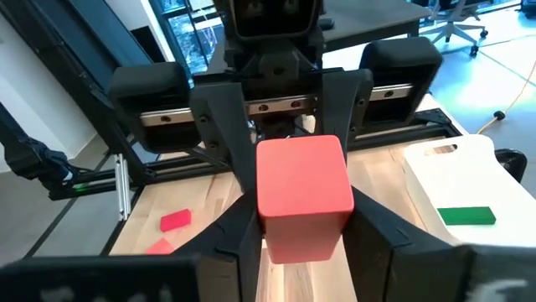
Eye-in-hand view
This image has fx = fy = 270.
A grasp on the red block at pixel (304,189) requires a jaw opening of about 3.0 centimeters.
The green block at pixel (477,215) appears at a camera distance of 42.0 centimeters.
From where the picture was taken, the red block at pixel (304,189) is about 8.8 centimeters away.
The direct distance between the green block at pixel (477,215) and the red block at pixel (304,189) works out to 46.4 centimeters.
